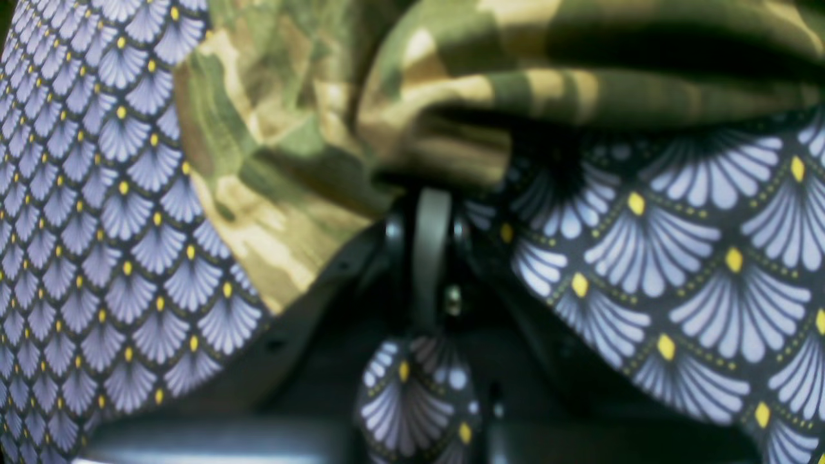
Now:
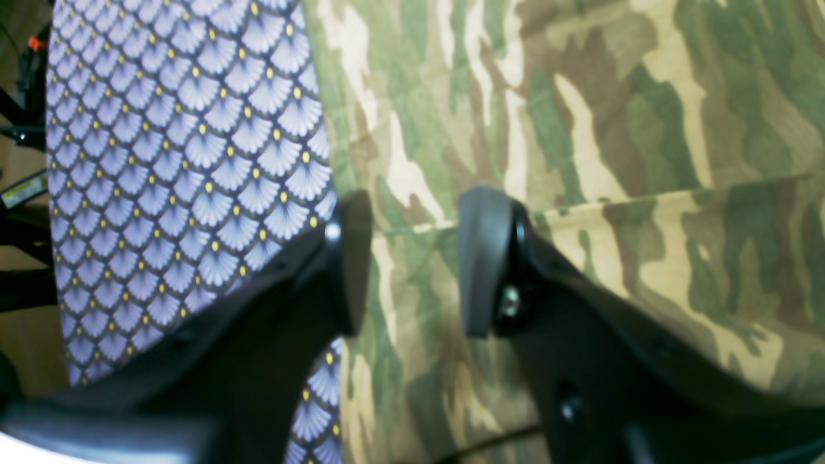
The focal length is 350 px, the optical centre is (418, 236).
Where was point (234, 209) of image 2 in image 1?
[149, 142]
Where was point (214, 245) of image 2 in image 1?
[121, 189]
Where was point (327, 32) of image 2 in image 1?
out of view
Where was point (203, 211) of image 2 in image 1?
[112, 149]
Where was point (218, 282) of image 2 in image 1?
[122, 236]
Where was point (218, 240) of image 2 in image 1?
[127, 183]
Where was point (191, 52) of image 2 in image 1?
out of view
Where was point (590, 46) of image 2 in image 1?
out of view
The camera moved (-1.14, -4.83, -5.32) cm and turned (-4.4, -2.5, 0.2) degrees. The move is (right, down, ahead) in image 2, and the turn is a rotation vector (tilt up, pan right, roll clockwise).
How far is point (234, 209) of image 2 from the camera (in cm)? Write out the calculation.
Same point in image 1: (149, 142)
Lens distortion: small
With the camera's turn undone = (149, 142) rotated by (4.4, 2.5, -0.2) degrees = (166, 117)
Parallax in y = 117 − 209 = -92 px
Pixels from centre = 117 − 236 = -119 px
Depth = (focal length × move down − pixels from centre × move ahead) / parallax = (350 × (-4.83) − (-119) × (-5.32)) / (-92) = (-1690.5 − 633.08) / (-92) = -2323.58 / (-92) = 25.3 cm
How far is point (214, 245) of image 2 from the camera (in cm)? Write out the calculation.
Same point in image 1: (121, 189)
Lens distortion: small
With the camera's turn undone = (121, 189) rotated by (4.4, 2.5, -0.2) degrees = (143, 164)
Parallax in y = 164 − 245 = -81 px
Pixels from centre = 164 − 236 = -72 px
Depth = (focal length × move down − pixels from centre × move ahead) / parallax = (350 × (-4.83) − (-72) × (-5.32)) / (-81) = (-1690.5 − 383.04) / (-81) = -2073.54 / (-81) = 25.6 cm
